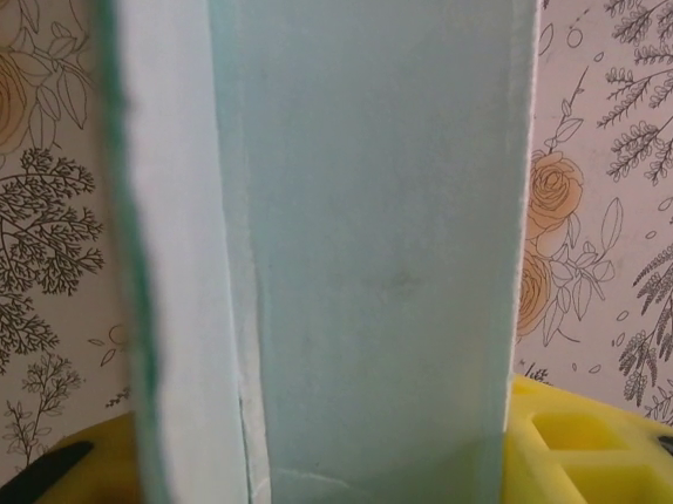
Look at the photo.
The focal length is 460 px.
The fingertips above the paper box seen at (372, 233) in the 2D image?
no

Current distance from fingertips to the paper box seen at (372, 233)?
48 mm

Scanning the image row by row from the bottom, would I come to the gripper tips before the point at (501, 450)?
no

